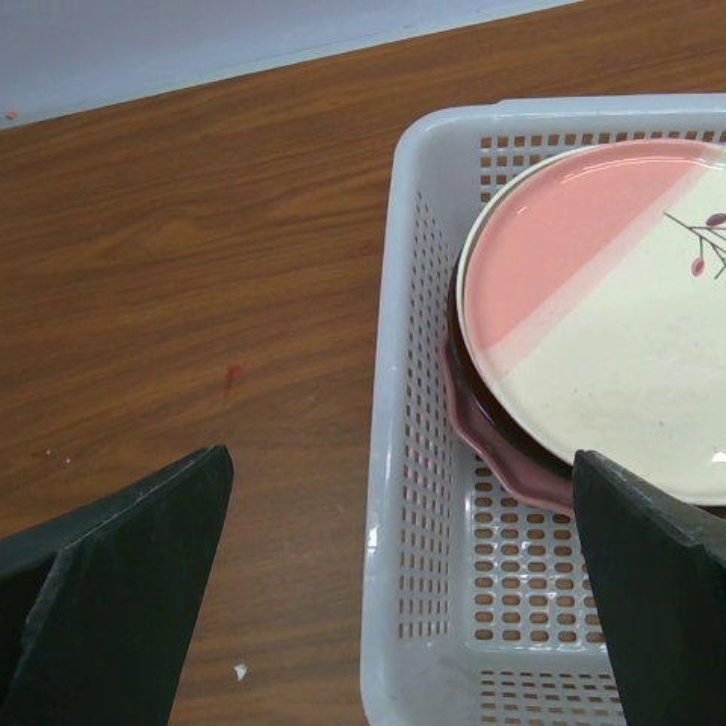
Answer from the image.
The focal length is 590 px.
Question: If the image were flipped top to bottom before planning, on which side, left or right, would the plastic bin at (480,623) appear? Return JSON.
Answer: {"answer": "right"}

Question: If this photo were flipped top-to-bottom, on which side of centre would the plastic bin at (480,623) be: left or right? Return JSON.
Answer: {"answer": "right"}

